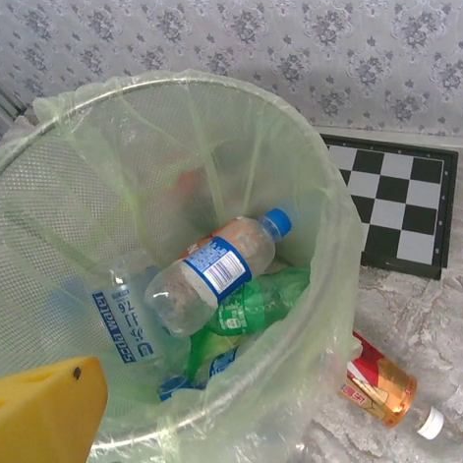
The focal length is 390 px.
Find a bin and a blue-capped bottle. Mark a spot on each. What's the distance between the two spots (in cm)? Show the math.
Bin: at (146, 160), depth ≈ 36.0 cm
Blue-capped bottle: at (184, 295), depth ≈ 32.9 cm
Offset across the image ≈ 12.9 cm
Depth offset = 36.0 - 32.9 = 3.1 cm
Total distance = √(offset across the image² + depth offset²) = √(12.9² + 3.1²) = 13.3 cm
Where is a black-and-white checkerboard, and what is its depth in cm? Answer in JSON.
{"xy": [400, 185], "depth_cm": 51.6}
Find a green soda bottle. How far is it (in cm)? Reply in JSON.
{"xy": [266, 298], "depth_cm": 38.4}
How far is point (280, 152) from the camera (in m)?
0.308
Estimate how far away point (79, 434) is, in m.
0.083
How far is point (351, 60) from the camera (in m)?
0.542
